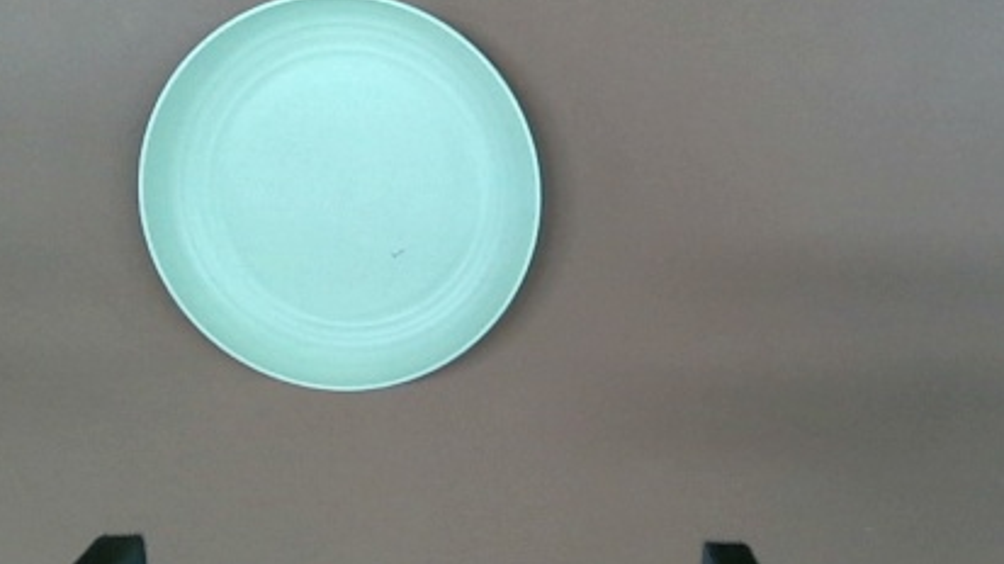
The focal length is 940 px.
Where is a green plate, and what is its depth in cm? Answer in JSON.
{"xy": [339, 190], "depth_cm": 54.4}
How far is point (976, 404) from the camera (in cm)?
56.0
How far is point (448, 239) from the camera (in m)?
0.55
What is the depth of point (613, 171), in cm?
54.5
